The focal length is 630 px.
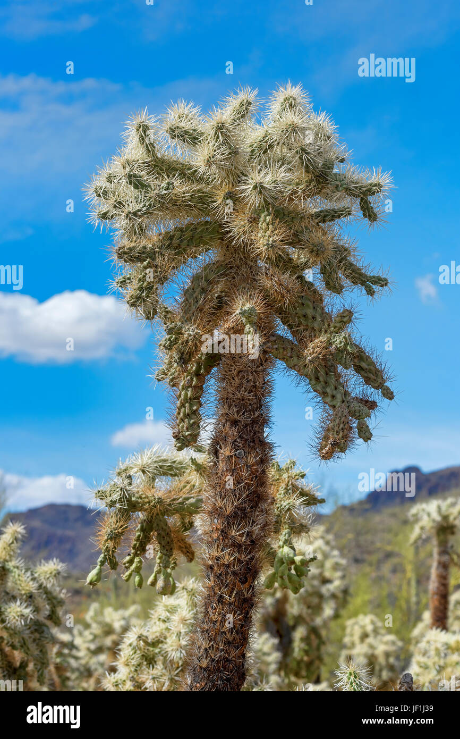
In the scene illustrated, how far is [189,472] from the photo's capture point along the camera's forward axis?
4.82 meters

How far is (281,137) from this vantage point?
3971 mm

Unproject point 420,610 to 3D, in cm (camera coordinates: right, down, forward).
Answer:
(680, 855, 2250)

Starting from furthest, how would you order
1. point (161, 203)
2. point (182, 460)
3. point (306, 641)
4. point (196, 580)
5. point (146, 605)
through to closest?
point (146, 605)
point (306, 641)
point (196, 580)
point (182, 460)
point (161, 203)

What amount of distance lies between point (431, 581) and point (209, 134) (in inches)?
411

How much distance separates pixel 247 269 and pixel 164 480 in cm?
173

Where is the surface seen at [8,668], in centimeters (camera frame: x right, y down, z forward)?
(-278, 375, 796)

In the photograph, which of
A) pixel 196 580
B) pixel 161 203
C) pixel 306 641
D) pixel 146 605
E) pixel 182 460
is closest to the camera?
pixel 161 203

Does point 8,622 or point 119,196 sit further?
point 8,622

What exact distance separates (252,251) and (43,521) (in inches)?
1888

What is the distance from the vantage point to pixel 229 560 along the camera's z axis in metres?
3.74

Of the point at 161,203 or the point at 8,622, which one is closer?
the point at 161,203

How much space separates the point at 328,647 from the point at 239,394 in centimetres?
1398

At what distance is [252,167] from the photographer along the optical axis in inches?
159

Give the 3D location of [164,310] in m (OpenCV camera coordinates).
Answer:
(-0.41, -0.37, 3.99)

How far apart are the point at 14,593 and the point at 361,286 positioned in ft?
20.1

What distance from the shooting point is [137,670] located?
6.14m

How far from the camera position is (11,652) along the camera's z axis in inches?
317

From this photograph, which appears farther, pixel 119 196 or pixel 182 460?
pixel 182 460

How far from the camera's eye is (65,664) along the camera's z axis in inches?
436

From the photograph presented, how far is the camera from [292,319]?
4109mm

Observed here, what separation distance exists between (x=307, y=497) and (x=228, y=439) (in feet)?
3.52

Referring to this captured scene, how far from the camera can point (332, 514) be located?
23.9 m
